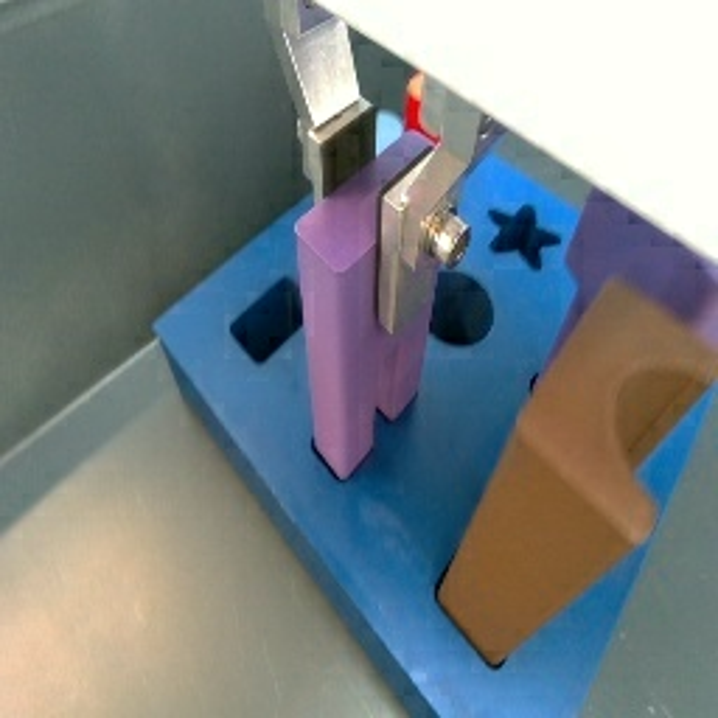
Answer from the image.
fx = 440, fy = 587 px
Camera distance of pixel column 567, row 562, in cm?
9.9 cm

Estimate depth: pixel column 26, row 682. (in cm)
19.9 cm

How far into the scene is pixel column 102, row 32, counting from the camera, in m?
0.222 m

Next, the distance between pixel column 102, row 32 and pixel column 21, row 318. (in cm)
12.2 cm

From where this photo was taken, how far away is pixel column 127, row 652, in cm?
20.5 cm

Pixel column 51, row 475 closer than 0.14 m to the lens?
no

